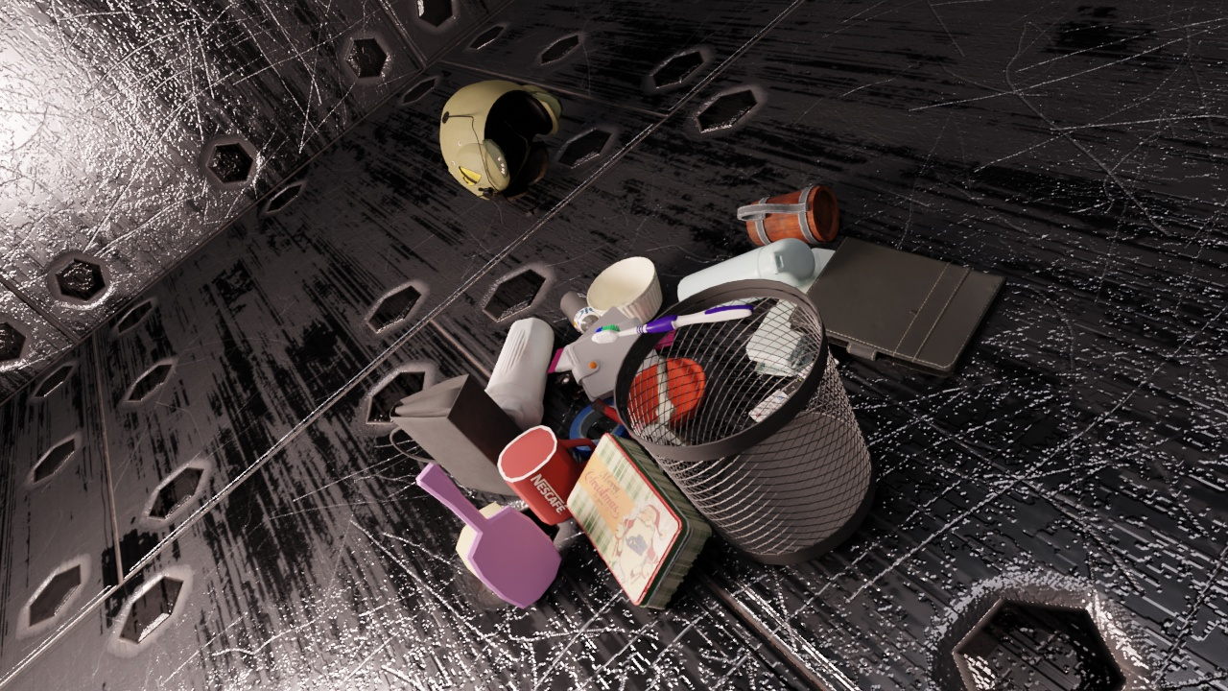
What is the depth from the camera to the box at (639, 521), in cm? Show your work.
Opposite edges: (585, 464), (683, 579)
Real size parallel to the image plane ≈ 17.4 cm
Size in pixels = sqrt((683 - 585)^2 + (579 - 464)^2) = 151 px
Focal length ≈ 880 px
Depth = focal length * real size / size in pixels = 880 * 17.4 / 151 = 101.4 cm
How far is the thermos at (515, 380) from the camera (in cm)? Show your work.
Opposite edges: (536, 317), (520, 428)
Real size parallel to the image plane ≈ 16.7 cm
Size in pixels = sqrt((536 - 520)^2 + (428 - 317)^2) = 112 px
Depth = focal length * real size / size in pixels = 880 * 16.7 / 112 = 131.2 cm
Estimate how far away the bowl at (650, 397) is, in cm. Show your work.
Opposite edges: (629, 392), (706, 392)
Real size parallel to the image plane ≈ 10.1 cm
Size in pixels = 706 - 629 = 77 px
Depth = focal length * real size / size in pixels = 880 * 10.1 / 77 = 115.4 cm
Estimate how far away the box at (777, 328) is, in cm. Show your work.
Opposite edges: (807, 245), (783, 376)
Real size parallel to the image plane ≈ 17.4 cm
Size in pixels = sqrt((807 - 783)^2 + (376 - 245)^2) = 133 px
Depth = focal length * real size / size in pixels = 880 * 17.4 / 133 = 115.1 cm
